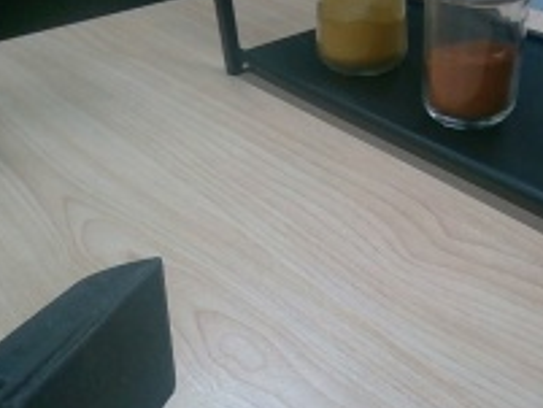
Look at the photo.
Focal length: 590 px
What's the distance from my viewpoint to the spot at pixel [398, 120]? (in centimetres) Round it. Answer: 39 centimeters.
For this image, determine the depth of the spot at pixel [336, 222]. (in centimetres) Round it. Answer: 33 centimeters.
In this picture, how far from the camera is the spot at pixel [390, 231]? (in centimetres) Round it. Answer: 31 centimeters.
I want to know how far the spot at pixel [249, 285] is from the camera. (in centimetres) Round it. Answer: 29 centimeters.
